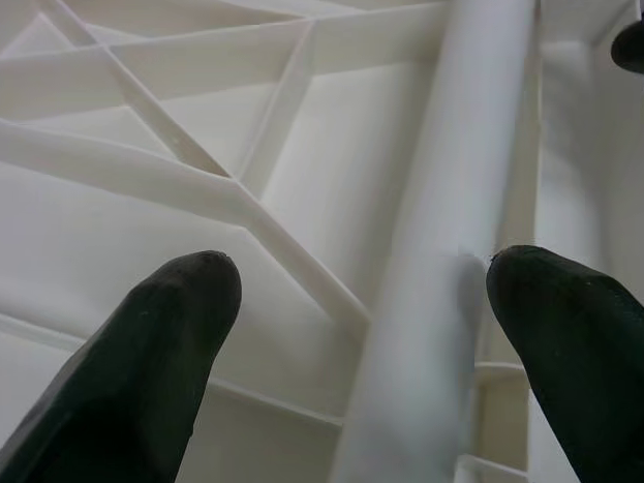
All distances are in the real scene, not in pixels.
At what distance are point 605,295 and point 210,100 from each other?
0.159 meters

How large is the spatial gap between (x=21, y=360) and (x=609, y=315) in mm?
151

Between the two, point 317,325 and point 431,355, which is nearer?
point 431,355

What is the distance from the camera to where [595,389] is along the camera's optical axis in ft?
0.216

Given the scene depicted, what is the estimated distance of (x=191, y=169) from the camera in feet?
0.471

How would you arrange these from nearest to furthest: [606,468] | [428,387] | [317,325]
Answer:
[606,468]
[428,387]
[317,325]

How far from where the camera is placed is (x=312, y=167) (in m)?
0.165

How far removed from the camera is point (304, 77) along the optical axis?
0.178m

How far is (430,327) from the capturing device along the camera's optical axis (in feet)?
0.311

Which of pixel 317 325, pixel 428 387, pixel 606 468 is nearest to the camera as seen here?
pixel 606 468

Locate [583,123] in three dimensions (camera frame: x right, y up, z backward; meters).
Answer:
(0.129, 0.058, -0.203)

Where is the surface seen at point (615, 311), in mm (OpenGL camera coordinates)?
(47, -11, -65)

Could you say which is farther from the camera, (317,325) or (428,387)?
(317,325)

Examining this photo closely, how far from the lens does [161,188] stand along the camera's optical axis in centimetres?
14.8

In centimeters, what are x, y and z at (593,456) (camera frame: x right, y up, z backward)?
(4.4, -3.5, -6.7)

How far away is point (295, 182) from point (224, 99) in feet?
0.167

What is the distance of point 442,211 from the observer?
0.357 ft

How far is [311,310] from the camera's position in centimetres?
13.6

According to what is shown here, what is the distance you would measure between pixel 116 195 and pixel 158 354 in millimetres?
108

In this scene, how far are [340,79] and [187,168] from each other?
84 millimetres

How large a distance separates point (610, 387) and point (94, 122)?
0.607ft

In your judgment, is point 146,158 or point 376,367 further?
point 146,158

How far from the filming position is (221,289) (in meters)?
0.093
